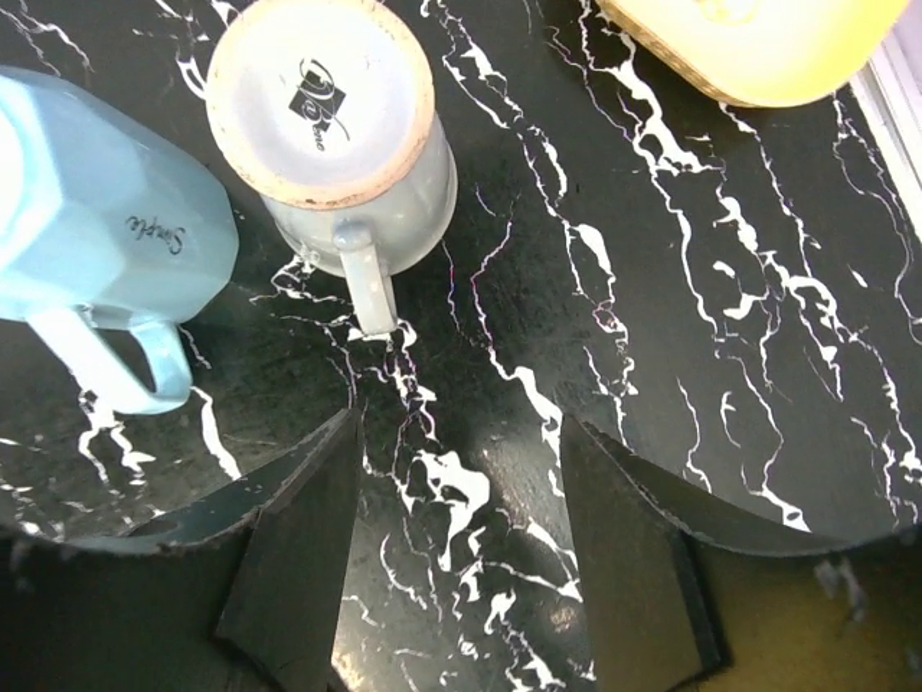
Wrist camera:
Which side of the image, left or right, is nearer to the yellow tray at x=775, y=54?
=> right
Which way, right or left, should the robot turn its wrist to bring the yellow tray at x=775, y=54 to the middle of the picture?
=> right
